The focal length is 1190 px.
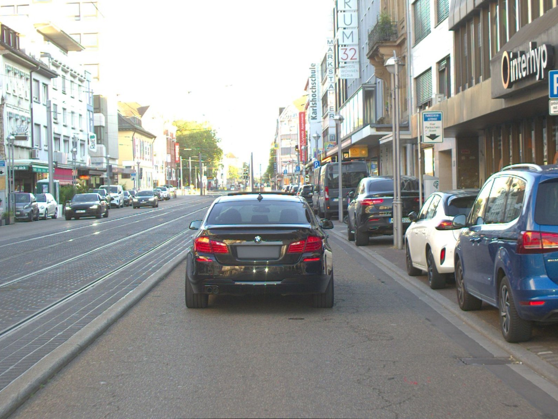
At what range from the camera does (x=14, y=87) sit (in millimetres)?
76408

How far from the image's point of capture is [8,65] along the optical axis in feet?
250

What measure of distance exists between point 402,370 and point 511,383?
3.27ft

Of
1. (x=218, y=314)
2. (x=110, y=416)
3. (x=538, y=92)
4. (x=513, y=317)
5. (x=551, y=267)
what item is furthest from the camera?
(x=538, y=92)

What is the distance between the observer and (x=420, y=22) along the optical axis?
5173 centimetres

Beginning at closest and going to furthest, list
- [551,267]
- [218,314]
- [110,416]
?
[110,416]
[551,267]
[218,314]

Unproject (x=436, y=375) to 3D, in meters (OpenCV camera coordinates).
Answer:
(1.33, 1.38, 10.07)

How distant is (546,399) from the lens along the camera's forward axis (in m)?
8.95

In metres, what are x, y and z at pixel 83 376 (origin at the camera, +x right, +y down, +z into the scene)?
(-1.63, 1.38, 9.93)

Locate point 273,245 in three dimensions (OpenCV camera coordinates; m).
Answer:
(-0.06, 0.43, 14.04)

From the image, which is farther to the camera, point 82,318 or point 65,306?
point 65,306

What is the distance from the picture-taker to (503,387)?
9520 millimetres

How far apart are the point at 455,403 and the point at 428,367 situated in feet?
5.67

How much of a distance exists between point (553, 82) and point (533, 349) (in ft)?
33.8

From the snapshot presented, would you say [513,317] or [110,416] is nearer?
[110,416]

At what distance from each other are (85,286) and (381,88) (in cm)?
5026

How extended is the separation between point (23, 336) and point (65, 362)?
6.98ft

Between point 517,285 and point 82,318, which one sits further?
point 82,318

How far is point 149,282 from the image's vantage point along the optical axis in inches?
725

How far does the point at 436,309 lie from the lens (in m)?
15.3

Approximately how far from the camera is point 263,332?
1283 centimetres

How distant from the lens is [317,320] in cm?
1403

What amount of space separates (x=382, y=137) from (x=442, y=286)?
42533mm
